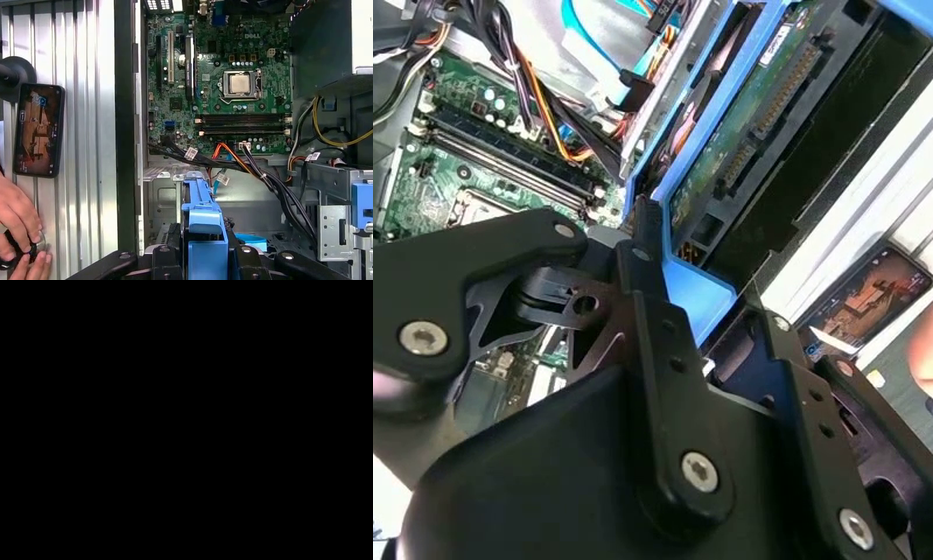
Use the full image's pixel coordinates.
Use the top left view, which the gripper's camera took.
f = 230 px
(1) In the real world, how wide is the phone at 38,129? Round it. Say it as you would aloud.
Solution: Three inches.
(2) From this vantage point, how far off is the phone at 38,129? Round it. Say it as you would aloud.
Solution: Sixteen inches.
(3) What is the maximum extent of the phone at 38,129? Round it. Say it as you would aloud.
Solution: Six inches.
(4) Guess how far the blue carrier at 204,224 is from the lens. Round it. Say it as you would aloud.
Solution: Five inches.
